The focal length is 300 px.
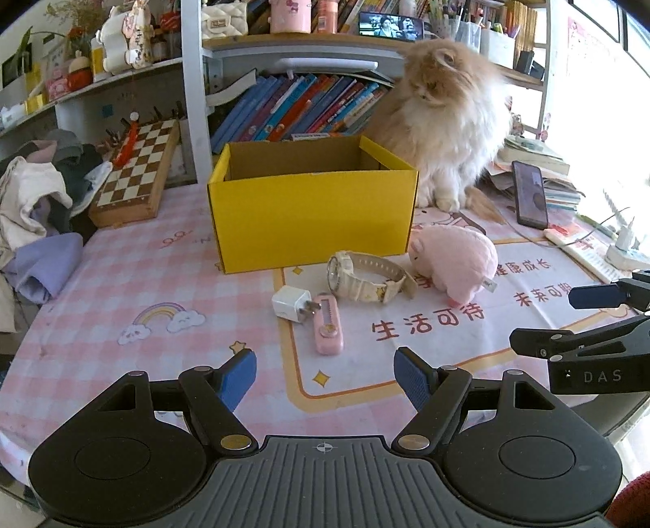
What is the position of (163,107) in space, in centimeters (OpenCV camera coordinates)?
(-49.0, -52.2, 70.8)

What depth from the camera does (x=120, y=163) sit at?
490mm

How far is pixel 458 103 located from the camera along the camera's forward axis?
35.5 centimetres

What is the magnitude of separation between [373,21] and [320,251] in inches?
22.35

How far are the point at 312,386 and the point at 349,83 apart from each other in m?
0.677

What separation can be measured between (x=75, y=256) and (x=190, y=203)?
0.247 m

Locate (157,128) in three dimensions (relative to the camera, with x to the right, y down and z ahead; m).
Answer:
(-0.386, -0.346, 0.549)

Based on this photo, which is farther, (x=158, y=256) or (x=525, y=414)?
(x=158, y=256)

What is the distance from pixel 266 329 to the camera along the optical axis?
290 mm

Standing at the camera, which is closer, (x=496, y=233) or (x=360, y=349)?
(x=360, y=349)

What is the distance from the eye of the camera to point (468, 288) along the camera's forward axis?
0.293 metres

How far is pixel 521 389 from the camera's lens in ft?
0.250

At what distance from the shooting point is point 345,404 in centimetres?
22.7

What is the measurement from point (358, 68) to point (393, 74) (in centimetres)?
24.4

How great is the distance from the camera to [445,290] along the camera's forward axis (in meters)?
0.332

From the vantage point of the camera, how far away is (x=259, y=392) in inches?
9.20

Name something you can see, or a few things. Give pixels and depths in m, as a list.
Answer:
- yellow box [313,211]: 0.326 m

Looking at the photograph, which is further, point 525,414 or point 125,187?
point 125,187
